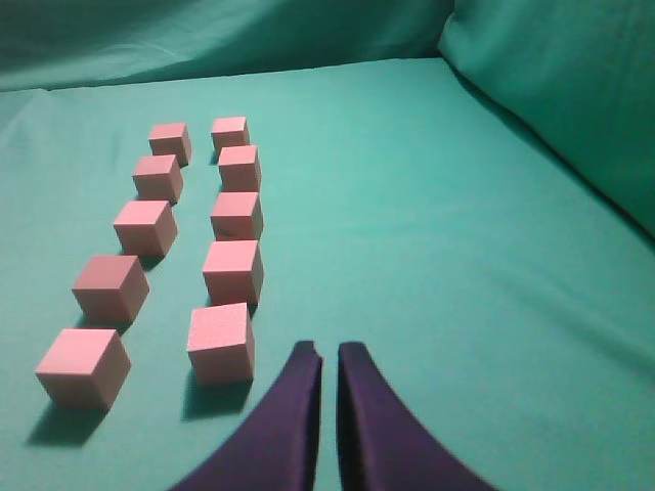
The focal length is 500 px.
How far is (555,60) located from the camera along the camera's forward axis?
17.04 inches

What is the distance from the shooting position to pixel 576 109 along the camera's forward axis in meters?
0.416

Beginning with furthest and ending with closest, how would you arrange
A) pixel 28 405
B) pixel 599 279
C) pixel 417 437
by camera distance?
pixel 599 279, pixel 28 405, pixel 417 437

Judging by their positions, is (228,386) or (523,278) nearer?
(228,386)

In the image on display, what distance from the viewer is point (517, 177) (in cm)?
42.5

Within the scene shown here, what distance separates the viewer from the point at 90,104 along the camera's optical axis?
59.4 cm

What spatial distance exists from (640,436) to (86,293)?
0.992 ft

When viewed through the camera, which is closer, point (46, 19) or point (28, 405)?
point (28, 405)

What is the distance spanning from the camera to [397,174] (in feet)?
1.419

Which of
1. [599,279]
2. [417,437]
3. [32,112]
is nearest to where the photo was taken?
[417,437]

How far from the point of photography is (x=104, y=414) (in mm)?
261

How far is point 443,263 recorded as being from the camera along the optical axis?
340mm

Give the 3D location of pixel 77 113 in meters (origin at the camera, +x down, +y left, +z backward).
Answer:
(-0.130, 0.288, -0.577)

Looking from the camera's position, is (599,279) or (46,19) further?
(46,19)

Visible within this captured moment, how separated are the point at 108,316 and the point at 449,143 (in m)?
0.327

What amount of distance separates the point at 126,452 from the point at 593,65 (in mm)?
411

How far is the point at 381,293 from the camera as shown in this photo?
1.050 ft

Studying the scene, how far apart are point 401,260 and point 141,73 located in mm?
481

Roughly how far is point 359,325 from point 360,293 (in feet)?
0.089

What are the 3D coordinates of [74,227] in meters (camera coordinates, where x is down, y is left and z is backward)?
(0.000, 0.199, -0.394)

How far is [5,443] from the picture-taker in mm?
250

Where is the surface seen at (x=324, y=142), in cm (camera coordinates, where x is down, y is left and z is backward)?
(-8.1, 0.5, -48.3)
